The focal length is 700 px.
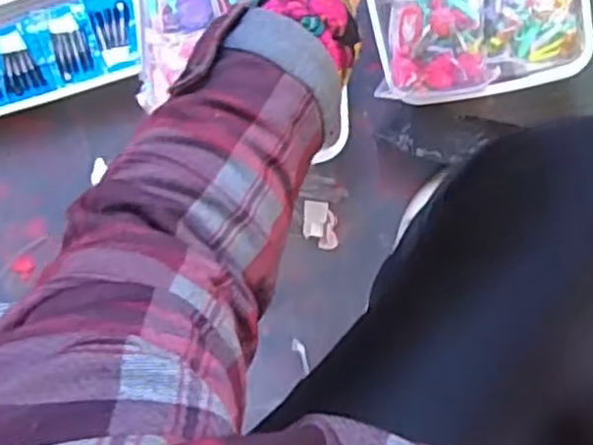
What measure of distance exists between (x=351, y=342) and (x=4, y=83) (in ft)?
1.93

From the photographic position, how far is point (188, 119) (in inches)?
14.53

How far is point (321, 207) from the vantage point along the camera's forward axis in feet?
2.53

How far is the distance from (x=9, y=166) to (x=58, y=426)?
738 millimetres

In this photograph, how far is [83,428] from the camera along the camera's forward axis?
212 mm

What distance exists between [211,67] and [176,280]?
13.1cm

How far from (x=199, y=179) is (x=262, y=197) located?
0.04 metres

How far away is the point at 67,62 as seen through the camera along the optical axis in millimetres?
784

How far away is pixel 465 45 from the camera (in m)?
0.60

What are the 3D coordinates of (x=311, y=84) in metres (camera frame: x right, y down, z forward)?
(0.009, -0.079, 0.390)

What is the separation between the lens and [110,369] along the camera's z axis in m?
0.23

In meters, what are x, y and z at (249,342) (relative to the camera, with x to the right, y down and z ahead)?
(-0.023, 0.058, 0.361)

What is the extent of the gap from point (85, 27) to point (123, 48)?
1.82 inches

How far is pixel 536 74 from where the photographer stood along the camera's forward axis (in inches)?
24.87

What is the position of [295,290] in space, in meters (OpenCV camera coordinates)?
(-0.001, 0.071, 0.784)

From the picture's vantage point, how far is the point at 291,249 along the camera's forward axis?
78.2 cm

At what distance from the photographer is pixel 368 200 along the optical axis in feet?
2.53

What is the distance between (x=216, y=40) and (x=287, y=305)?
1.472 feet
